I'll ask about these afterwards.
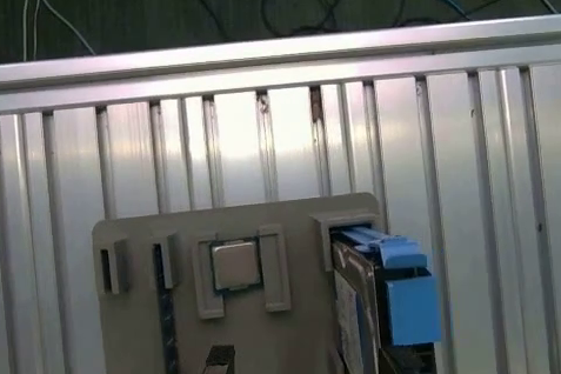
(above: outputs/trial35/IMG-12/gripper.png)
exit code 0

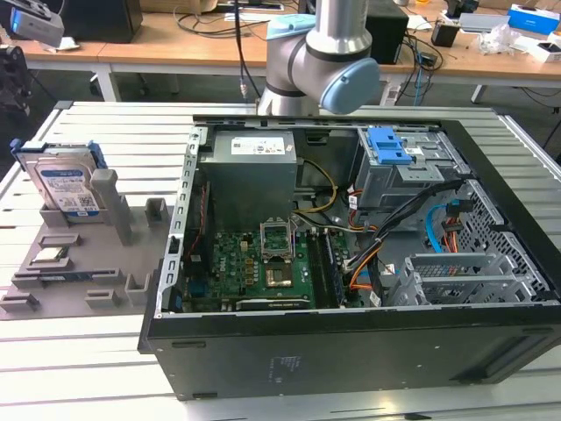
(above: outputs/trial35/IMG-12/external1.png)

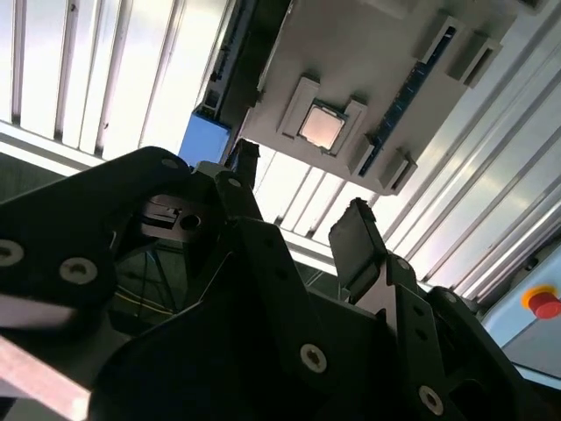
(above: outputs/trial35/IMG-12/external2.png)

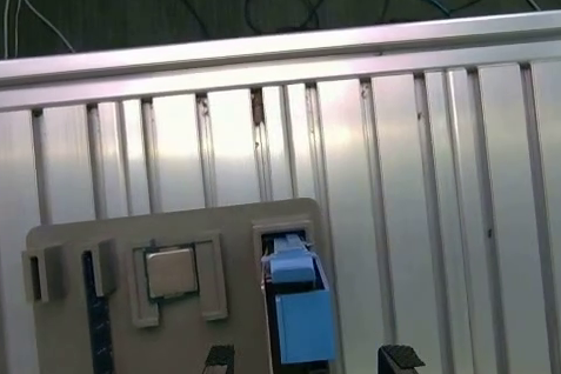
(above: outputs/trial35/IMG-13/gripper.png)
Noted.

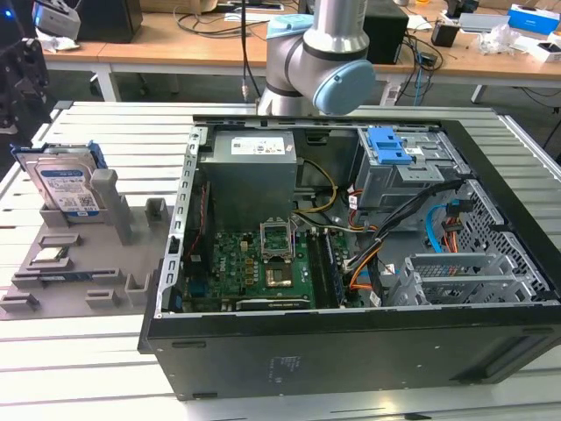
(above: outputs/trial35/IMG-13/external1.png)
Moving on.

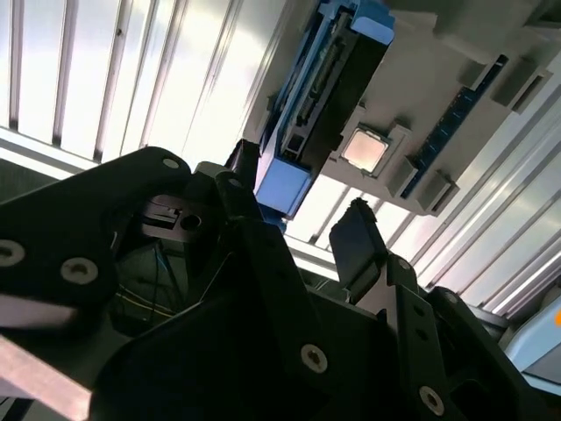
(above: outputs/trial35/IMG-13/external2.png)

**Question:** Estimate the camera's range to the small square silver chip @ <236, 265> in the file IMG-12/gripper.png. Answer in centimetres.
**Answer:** 32.6 centimetres.

